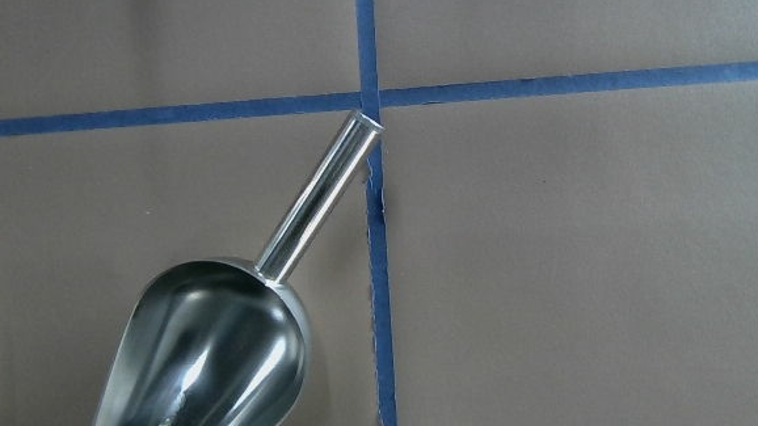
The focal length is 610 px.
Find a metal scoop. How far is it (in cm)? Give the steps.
Pixel: (209, 367)
Edges: (174, 267), (309, 327)
Apparent size = √((309 - 174)² + (327 - 267)²) = 148 px
Real size ≈ 7.4 cm
Distance from the camera = focal length × real size / apparent size = 610 × 7.4 / 148 = 30.5 cm
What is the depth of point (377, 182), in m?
0.35
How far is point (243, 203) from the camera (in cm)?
35.2
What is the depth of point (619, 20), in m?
0.34
